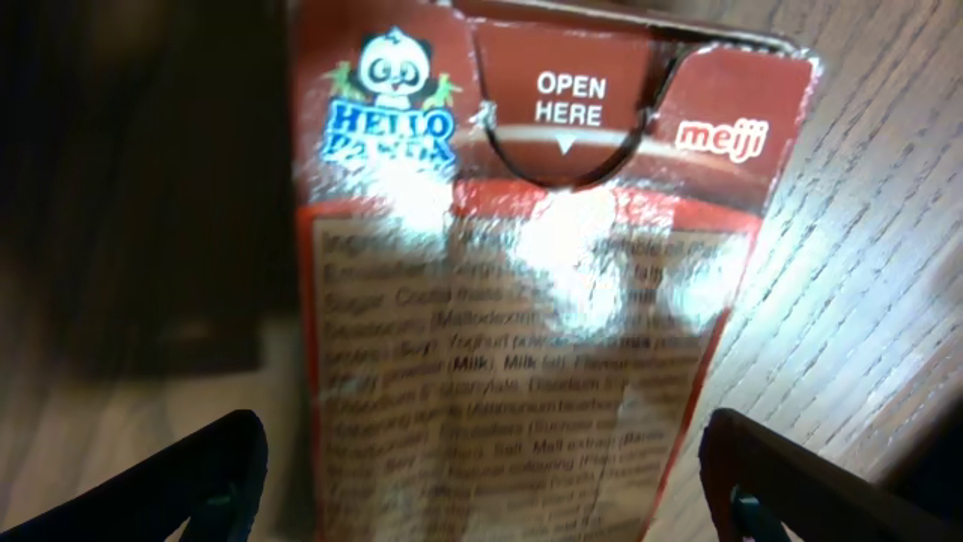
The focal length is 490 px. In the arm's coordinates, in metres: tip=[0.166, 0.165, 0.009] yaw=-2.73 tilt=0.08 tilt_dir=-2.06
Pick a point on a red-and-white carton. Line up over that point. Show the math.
Red-and-white carton: pixel (525, 226)
Going straight down, the gripper lands at: (470, 375)
Error right in the image ~ 0.004 m
Error up in the image ~ 0.052 m
Image right, in the arm's axes = (cos(yaw), sin(yaw)) = (cos(-2.73), sin(-2.73)) = (-0.916, -0.400)
Image up, in the arm's axes = (-sin(yaw), cos(yaw)) = (0.400, -0.916)
Move = error right * image right + error up * image up = 0.004 * (-0.916, -0.400) + 0.052 * (0.400, -0.916) = (0.017, -0.049) m
New position = tip + move = (0.166, 0.165) + (0.017, -0.049) = (0.183, 0.116) m
Length of the move = sqrt(0.017**2 + (-0.049)**2) = 0.052 m
Lined up to begin with (within 0.02 m)? 0.052 >= 0.02, so no
